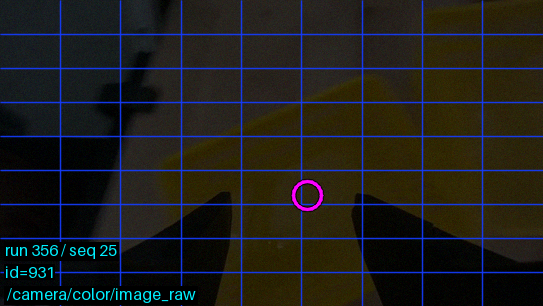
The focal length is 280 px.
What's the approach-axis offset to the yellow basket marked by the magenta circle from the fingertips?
88 millimetres

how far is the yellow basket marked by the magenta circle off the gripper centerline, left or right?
Right by 17 millimetres

